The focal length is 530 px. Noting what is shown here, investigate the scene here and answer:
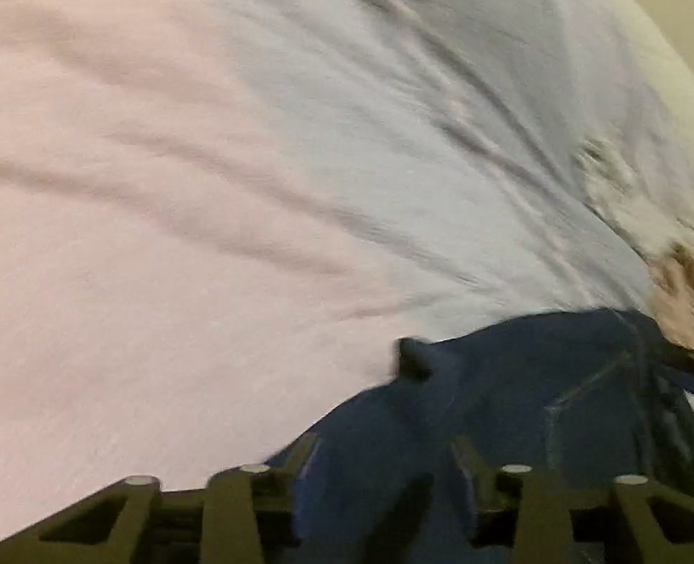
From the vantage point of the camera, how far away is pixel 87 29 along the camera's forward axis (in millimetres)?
250

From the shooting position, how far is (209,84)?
290 mm

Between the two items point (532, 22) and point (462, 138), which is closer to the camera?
point (462, 138)

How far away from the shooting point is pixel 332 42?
1.301 feet

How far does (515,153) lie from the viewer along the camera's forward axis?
0.494 meters

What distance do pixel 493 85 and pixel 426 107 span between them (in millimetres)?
154

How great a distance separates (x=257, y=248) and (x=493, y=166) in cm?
27.6

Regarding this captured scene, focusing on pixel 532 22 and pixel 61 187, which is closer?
pixel 61 187

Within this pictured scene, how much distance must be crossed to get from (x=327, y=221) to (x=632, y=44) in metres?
0.770

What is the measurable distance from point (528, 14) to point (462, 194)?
38.1 cm

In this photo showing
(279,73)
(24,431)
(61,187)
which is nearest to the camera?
(24,431)

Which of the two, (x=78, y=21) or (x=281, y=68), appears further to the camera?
(x=281, y=68)

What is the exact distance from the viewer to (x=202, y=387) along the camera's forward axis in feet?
0.649

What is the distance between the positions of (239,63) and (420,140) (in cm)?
15.3

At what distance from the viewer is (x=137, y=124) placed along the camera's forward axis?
244 millimetres

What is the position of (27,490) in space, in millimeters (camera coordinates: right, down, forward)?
(-104, 62, 140)

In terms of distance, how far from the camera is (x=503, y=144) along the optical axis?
49.0 centimetres

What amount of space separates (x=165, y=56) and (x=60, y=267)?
0.506ft

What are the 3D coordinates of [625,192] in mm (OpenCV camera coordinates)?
(366, -128, 642)

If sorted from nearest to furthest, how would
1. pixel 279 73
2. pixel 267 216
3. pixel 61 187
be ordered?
1. pixel 61 187
2. pixel 267 216
3. pixel 279 73

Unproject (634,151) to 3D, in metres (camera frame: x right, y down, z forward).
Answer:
(0.430, -0.211, 0.718)

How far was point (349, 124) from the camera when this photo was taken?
352 millimetres

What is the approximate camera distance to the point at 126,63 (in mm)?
257
